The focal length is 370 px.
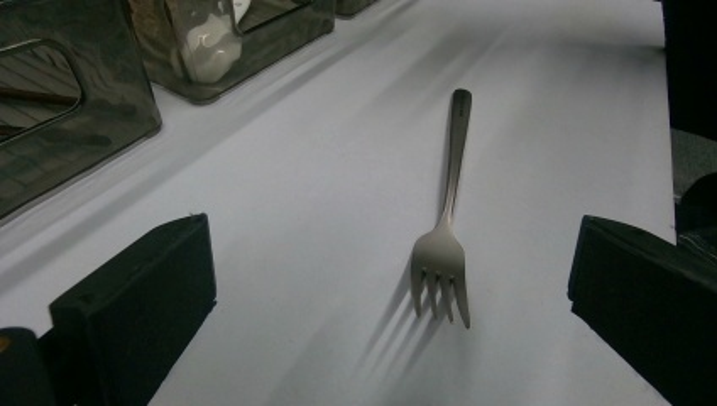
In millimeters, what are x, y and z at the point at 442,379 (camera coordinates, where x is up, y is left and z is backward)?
(-61, -29, -126)

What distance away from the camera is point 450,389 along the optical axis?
0.124 meters

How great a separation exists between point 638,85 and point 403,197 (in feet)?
0.820

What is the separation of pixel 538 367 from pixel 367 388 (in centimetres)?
6.3

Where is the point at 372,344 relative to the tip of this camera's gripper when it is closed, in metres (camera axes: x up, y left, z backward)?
(-0.045, 0.005, -0.021)

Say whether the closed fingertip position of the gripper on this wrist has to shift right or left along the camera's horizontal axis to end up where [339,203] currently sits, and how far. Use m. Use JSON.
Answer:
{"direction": "left", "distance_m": 0.019}

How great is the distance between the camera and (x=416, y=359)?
0.130m

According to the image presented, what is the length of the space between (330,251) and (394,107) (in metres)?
0.120

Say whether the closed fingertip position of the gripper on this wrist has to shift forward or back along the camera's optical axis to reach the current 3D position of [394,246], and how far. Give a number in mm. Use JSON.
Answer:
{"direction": "forward", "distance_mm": 51}

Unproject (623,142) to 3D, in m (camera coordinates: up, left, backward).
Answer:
(0.039, -0.173, -0.236)

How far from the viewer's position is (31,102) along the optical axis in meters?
0.202

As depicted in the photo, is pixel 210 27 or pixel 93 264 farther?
pixel 210 27

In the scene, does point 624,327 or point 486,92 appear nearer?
point 624,327

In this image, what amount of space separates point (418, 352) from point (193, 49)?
18.8 cm

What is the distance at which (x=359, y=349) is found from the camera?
0.431 ft

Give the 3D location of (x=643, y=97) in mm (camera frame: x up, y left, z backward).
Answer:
(82, -223, -282)

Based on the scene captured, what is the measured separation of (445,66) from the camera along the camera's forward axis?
283mm

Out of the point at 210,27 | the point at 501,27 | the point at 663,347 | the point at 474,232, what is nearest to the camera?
the point at 663,347

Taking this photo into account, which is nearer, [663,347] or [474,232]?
[663,347]

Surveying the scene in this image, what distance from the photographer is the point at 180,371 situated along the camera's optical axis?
121 mm

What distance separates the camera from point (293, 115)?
22.2 centimetres

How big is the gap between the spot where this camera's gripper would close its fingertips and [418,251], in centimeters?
5.4

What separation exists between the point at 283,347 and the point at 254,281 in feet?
0.097

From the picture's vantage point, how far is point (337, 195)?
0.594ft

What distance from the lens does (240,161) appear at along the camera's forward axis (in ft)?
0.626

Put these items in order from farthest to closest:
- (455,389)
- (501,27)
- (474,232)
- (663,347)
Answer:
(501,27) > (474,232) > (455,389) > (663,347)

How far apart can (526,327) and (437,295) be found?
0.037 m
